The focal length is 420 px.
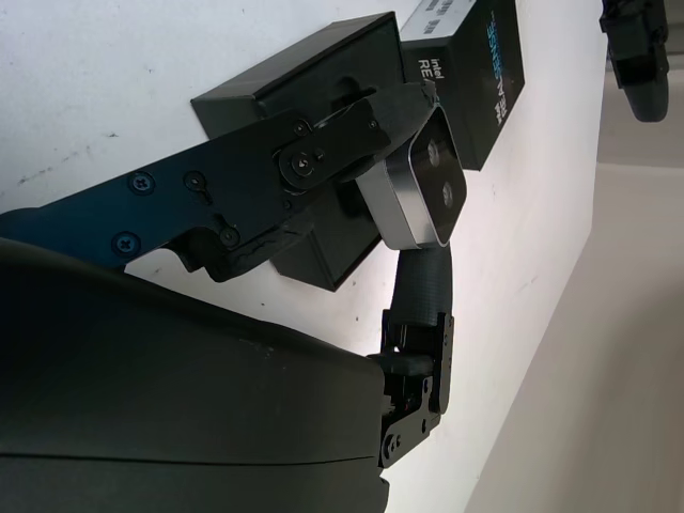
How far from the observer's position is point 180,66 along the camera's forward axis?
138 mm

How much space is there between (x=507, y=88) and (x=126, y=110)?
0.729ft

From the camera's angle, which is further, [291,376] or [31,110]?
[31,110]

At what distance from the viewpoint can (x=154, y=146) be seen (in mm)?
137

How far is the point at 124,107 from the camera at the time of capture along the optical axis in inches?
5.02

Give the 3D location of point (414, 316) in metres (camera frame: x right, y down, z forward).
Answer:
(0.021, 0.020, 0.141)

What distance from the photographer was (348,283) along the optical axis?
0.786 ft

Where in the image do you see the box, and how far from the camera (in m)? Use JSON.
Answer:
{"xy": [311, 64], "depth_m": 0.141}

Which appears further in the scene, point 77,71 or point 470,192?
point 470,192

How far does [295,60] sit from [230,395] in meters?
0.121

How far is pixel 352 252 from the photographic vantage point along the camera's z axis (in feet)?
0.582

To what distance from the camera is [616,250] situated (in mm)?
838

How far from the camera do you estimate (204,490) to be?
6.1 centimetres

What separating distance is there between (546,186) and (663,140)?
64.8 cm

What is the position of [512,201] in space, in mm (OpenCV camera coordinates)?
(173, -60, 448)

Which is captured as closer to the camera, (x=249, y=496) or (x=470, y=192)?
(x=249, y=496)

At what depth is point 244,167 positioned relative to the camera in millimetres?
81

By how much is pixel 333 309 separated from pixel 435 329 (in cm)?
10.1
